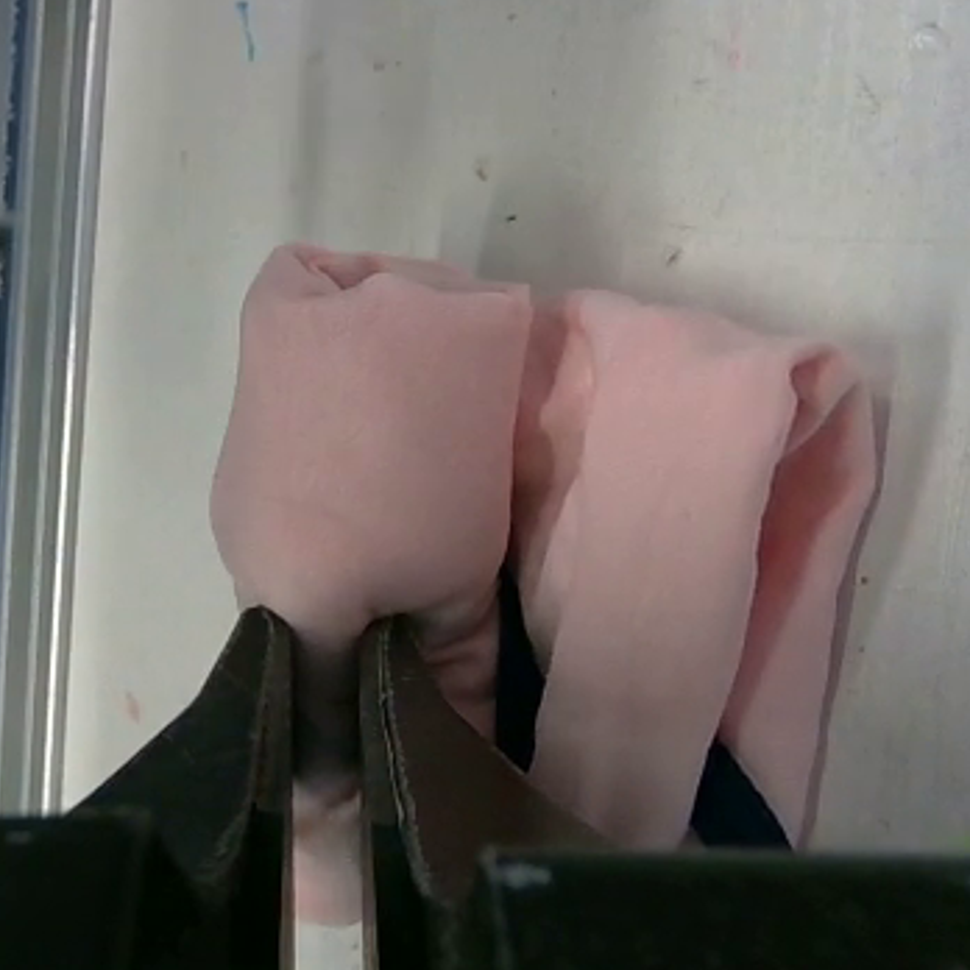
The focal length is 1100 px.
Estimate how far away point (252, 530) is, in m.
0.138
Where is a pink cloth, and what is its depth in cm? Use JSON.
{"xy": [673, 458], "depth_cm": 11.2}
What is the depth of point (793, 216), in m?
0.119
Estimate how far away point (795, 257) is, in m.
0.119
